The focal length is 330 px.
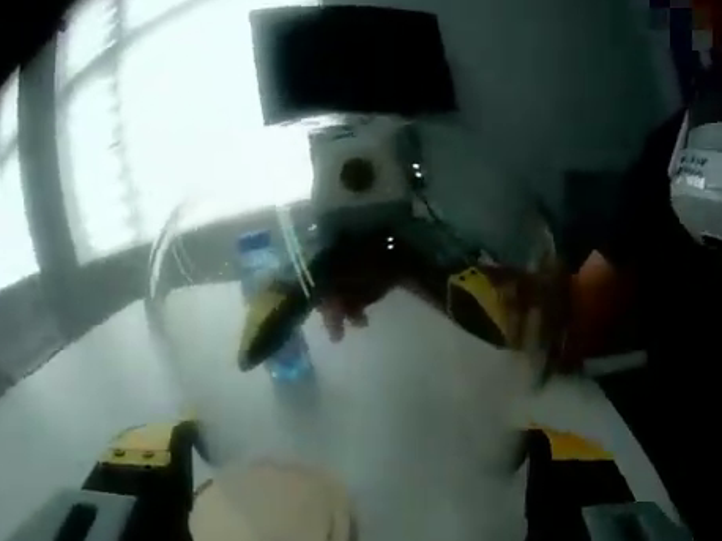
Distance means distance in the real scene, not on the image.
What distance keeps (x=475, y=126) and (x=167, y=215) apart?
1.409 m

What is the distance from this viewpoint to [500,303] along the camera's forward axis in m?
0.188

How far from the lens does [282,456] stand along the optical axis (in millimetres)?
312

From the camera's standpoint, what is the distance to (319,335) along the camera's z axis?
0.599 meters

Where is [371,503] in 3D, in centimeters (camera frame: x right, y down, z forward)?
(0.9, 20.3, 24.0)

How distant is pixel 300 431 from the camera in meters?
0.351

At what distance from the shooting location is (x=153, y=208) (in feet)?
4.618

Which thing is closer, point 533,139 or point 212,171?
point 533,139

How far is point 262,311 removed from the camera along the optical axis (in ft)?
0.697

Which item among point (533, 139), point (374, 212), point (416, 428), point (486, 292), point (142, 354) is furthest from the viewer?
point (533, 139)

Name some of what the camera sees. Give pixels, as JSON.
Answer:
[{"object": "clear dome cover", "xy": [352, 332]}]

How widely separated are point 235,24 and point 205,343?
1.326m

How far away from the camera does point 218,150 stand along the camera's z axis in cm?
129.6

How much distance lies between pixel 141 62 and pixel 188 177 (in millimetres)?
715

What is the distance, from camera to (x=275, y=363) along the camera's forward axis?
463 mm

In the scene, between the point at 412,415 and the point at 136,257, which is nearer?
the point at 412,415

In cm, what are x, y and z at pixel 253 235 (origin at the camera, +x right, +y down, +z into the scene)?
(-14.0, -4.6, 41.7)

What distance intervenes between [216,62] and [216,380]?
1331 millimetres
